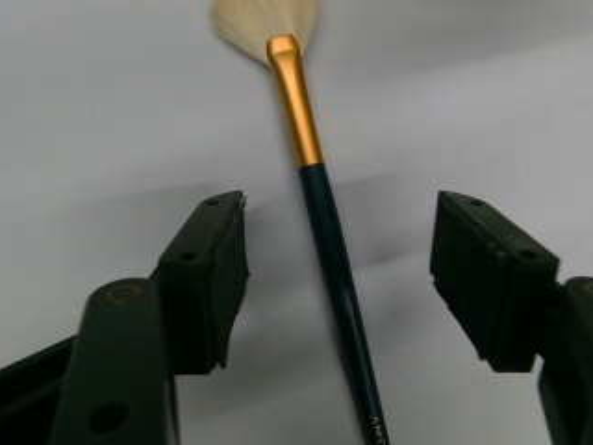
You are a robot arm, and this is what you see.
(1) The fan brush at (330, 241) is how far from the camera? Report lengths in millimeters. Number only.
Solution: 108
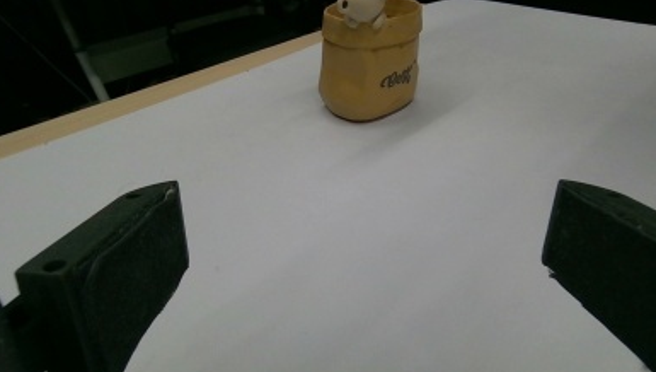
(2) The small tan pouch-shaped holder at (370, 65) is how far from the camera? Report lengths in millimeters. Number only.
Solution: 273
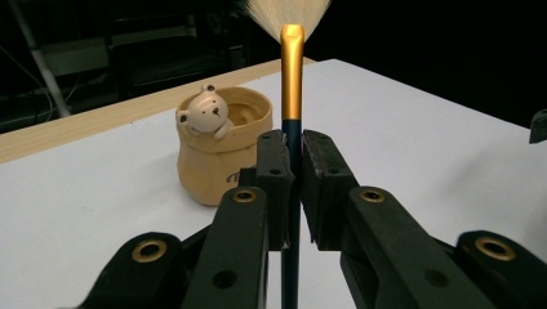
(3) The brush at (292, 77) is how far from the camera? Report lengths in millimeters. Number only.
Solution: 95
